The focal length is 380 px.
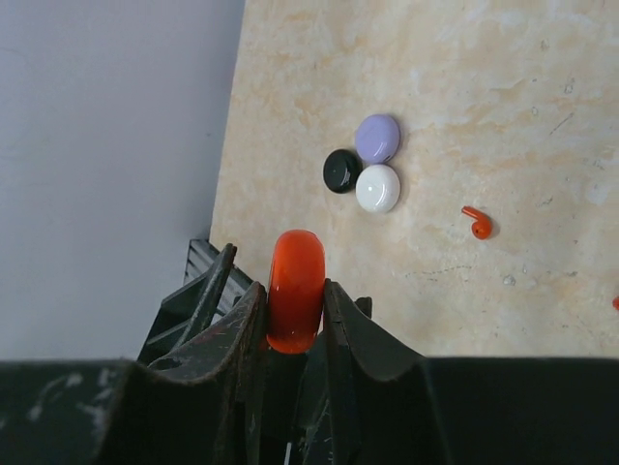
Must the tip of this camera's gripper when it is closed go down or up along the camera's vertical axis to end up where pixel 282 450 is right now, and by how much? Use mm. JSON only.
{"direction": "down", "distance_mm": 97}

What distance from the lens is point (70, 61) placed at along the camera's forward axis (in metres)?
0.54

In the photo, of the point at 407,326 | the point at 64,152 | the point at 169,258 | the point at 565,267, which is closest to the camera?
the point at 565,267

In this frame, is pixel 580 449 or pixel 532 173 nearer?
pixel 580 449

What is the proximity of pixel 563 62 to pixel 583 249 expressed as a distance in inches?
5.21

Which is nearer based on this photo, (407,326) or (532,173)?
(532,173)

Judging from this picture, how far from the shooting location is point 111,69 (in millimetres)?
578

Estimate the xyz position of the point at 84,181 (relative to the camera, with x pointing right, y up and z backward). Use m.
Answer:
(-0.365, 0.088, -0.610)

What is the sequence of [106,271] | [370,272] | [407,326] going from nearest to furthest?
[407,326], [370,272], [106,271]

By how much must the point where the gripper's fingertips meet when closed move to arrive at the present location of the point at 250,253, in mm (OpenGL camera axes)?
(-88, -7, -444)

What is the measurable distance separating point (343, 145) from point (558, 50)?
0.715 feet

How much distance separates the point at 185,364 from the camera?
71 millimetres

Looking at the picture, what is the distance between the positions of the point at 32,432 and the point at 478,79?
14.01 inches

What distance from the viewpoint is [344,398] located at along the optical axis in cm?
8.1

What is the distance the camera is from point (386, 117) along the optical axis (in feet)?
1.20

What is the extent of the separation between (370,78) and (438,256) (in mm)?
200

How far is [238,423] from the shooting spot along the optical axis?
0.237 ft

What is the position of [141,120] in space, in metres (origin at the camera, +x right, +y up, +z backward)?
(-0.280, 0.192, -0.628)

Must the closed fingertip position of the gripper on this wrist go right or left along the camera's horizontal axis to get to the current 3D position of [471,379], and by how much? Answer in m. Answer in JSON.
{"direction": "right", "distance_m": 0.018}

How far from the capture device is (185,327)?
0.17m

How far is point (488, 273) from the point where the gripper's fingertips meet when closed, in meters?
0.22

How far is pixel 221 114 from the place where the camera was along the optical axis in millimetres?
706

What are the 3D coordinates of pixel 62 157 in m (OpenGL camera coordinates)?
(-0.382, 0.121, -0.580)

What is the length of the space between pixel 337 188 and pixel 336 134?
72 millimetres

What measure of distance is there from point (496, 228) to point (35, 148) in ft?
2.04

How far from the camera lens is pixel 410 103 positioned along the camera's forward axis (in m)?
0.36

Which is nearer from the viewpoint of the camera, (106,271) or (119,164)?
(119,164)
